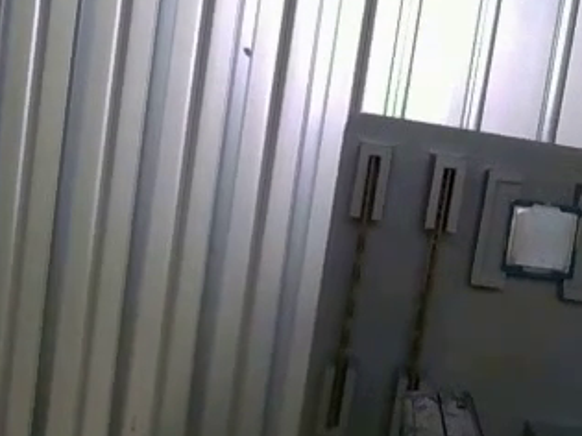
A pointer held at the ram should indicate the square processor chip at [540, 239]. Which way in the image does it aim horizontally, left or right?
right
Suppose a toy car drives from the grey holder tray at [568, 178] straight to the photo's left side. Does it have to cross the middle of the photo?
yes
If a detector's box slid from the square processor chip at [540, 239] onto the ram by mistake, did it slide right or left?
left
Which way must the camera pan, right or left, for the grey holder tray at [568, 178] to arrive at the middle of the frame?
right
